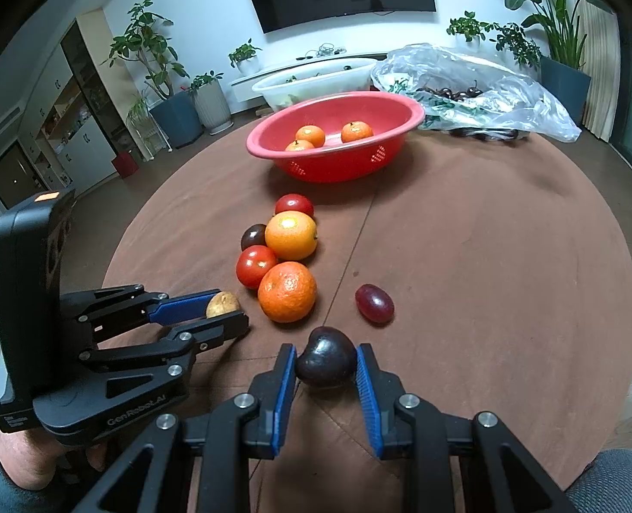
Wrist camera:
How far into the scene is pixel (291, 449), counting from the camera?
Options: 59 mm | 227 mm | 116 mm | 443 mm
116 mm

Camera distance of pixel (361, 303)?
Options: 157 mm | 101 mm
157 mm

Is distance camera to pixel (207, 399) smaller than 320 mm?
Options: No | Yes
Yes

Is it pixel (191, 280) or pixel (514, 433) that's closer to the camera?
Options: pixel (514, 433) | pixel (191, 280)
pixel (514, 433)

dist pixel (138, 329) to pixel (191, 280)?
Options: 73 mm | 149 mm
73 mm

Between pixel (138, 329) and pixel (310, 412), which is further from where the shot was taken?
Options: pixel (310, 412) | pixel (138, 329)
pixel (138, 329)

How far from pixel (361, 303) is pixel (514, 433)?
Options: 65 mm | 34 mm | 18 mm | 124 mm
124 mm

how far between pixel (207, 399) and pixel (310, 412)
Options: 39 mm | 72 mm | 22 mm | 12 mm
72 mm

